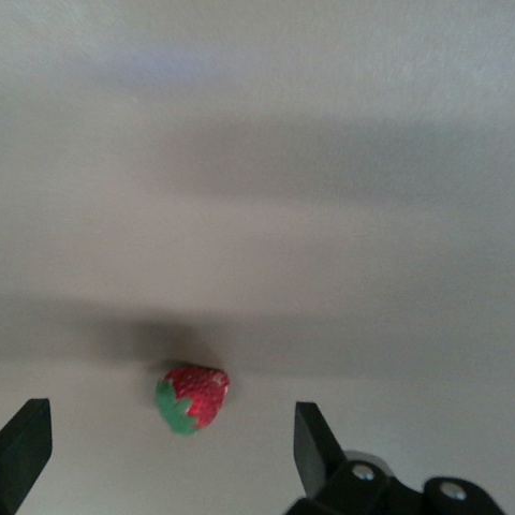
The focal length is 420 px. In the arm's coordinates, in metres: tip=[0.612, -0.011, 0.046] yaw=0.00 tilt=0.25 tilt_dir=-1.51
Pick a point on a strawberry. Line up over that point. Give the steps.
Strawberry: pixel (191, 392)
Where the gripper would land: (180, 344)
Gap right in the image ~ 0.005 m
Gap up in the image ~ -0.013 m
Image right, in the arm's axes = (cos(yaw), sin(yaw)) = (cos(0.00), sin(0.00)) = (1.000, 0.000)
Image up, in the arm's axes = (-sin(yaw), cos(yaw)) = (0.000, 1.000)
Move = gap right * image right + gap up * image up = 0.005 * (1.000, 0.000) + (-0.013) * (0.000, 1.000) = (0.005, -0.013) m
Goal = tip + move = (0.612, -0.011) + (0.005, -0.013) = (0.617, -0.024) m
Length of the move = sqrt(0.005**2 + (-0.013)**2) = 0.014 m
Lined up to begin with (within 0.02 m)? 0.014 < 0.02, so yes
